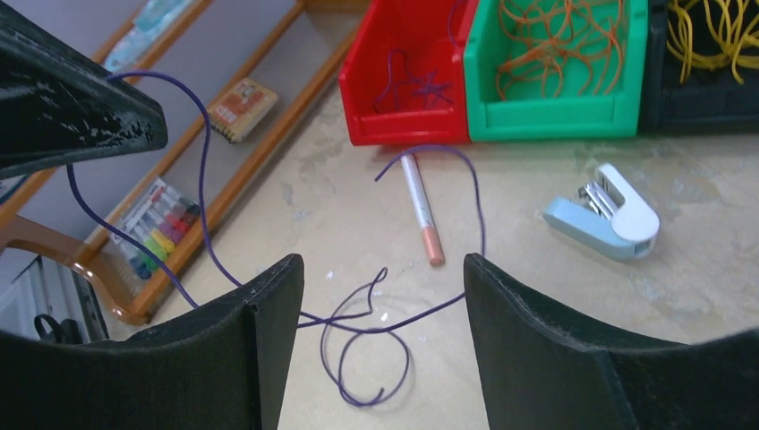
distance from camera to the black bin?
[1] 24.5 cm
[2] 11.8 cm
1

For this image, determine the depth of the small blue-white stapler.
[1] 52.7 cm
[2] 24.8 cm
2

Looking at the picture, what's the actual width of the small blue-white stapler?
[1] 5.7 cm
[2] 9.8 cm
1

